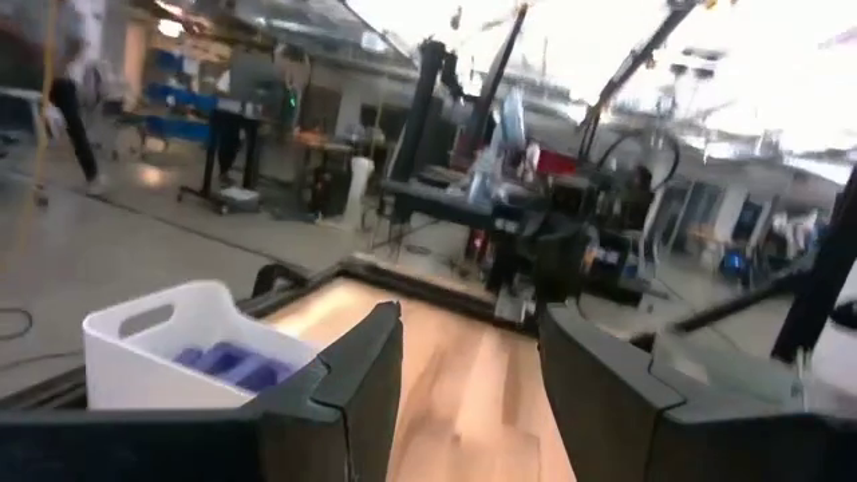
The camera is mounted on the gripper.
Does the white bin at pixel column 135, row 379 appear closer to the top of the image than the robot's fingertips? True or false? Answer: False.
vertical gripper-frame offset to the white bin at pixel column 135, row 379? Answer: Down 0.132 metres.
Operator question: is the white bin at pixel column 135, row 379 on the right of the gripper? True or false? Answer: False.
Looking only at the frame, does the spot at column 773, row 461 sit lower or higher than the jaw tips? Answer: Lower.
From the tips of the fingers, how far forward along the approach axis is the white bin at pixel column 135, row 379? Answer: 0.148 metres.
